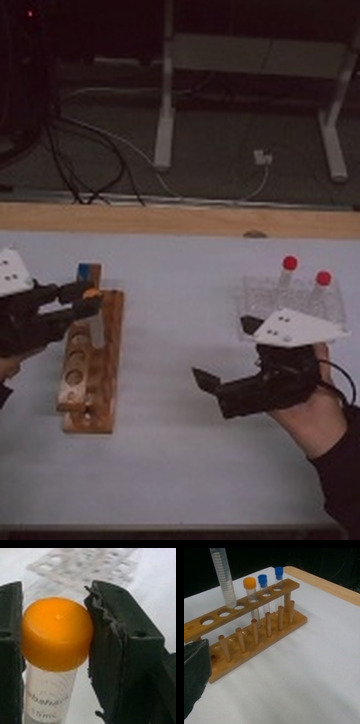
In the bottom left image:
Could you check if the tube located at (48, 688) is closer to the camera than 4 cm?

nope

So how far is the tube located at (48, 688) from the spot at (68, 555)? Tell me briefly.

roughly 33.5 cm

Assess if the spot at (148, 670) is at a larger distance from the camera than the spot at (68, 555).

nope

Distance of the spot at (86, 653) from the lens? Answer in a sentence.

The depth is 9.4 cm.

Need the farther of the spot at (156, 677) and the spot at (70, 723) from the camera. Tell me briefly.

Farther: the spot at (70, 723)

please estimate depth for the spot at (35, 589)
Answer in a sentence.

The depth is 46.3 cm.

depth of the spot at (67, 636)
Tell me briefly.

Looks like 8.7 cm.

